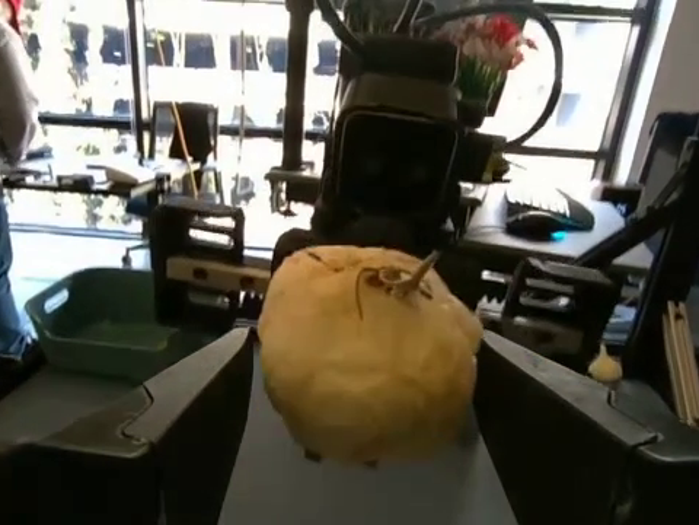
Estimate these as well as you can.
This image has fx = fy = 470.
Query: How far apart, point to point, are the surface at (x=466, y=231) and the surface at (x=99, y=219)?
Result: I'd say 2.97m.
Query: How far apart, point to point, are the surface at (x=213, y=178) and the surface at (x=622, y=48)?
Result: I'd say 2.61m.
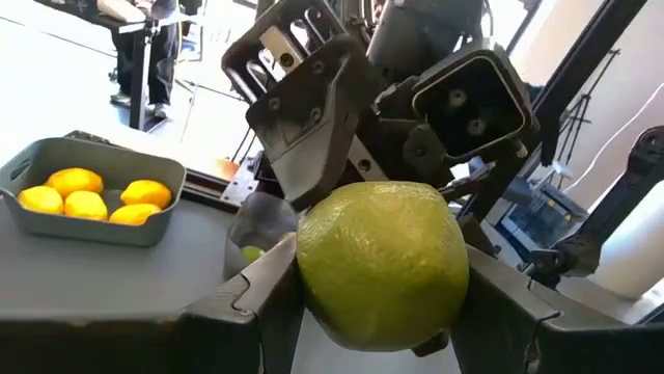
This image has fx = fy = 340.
Query: How far apart, point to point, are the surface at (x=320, y=44) and the surface at (x=623, y=61)?
Result: I'd say 3.52m.
Query: How far apart, point to point, are the surface at (x=28, y=44) and the surface at (x=185, y=242)?
Result: I'd say 3.27m.
